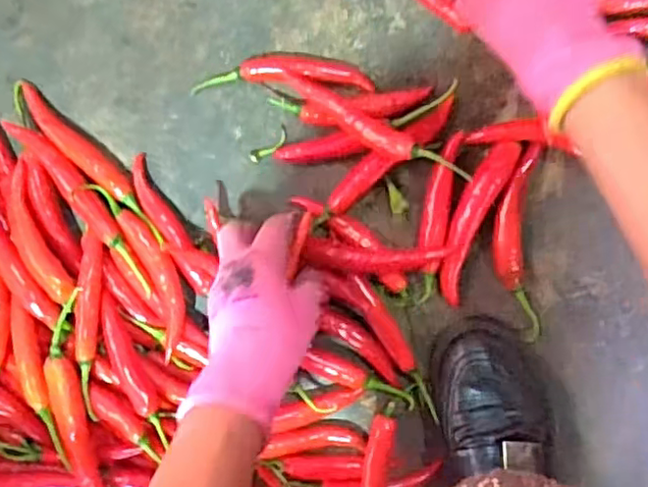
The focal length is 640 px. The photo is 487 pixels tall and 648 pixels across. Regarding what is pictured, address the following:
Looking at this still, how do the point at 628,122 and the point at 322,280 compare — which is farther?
the point at 322,280

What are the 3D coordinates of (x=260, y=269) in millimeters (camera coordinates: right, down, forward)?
(-42, 17, 425)

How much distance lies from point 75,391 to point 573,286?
398 millimetres

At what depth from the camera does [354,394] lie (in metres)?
0.530

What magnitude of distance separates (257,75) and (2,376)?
314 mm

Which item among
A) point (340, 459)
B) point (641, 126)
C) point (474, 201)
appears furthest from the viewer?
point (340, 459)

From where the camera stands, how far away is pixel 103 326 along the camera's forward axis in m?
0.506

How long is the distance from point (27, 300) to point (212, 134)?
0.652 feet

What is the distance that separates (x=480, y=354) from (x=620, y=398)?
127 millimetres

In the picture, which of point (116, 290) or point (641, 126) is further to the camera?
point (116, 290)

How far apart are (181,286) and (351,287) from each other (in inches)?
5.35

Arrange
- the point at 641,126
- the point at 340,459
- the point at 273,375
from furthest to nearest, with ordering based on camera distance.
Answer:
the point at 340,459 > the point at 273,375 > the point at 641,126

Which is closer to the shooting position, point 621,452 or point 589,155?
point 589,155

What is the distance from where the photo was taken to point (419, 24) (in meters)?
0.491

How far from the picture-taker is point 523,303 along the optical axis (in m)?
0.503

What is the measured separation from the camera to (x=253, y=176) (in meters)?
0.520

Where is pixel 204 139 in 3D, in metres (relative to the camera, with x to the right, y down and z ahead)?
(-0.097, -0.084, 0.521)

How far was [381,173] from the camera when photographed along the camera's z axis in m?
0.483

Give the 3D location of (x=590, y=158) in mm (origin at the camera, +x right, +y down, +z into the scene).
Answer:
(137, -44, 328)

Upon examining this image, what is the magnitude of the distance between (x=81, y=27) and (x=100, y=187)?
0.128m

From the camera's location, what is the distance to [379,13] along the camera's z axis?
494 mm

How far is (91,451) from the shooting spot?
497 mm

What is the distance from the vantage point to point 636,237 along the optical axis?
1.029ft
